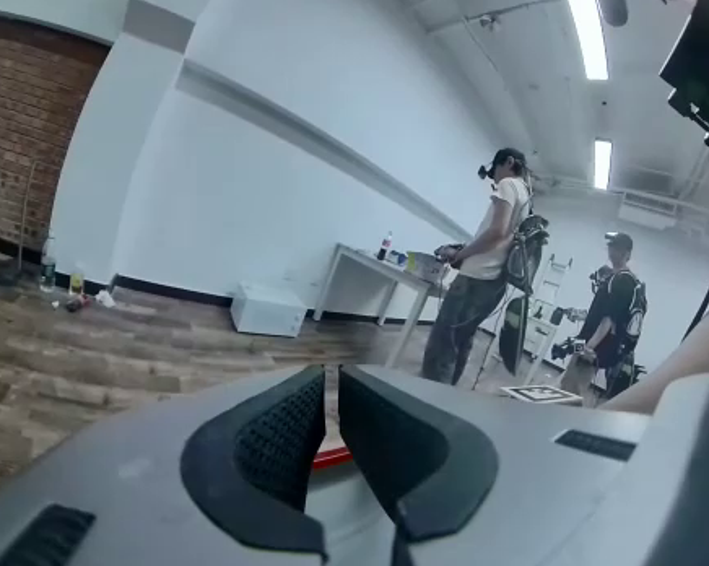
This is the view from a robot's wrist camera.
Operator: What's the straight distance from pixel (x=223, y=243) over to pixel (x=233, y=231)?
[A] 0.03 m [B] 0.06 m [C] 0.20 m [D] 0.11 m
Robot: D
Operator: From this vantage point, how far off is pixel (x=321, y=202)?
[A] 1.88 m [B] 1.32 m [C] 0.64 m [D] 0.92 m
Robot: A
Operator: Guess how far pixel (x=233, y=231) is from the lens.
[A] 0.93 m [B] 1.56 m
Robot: B
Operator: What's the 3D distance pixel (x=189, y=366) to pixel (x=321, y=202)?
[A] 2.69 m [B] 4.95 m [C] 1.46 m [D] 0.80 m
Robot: C
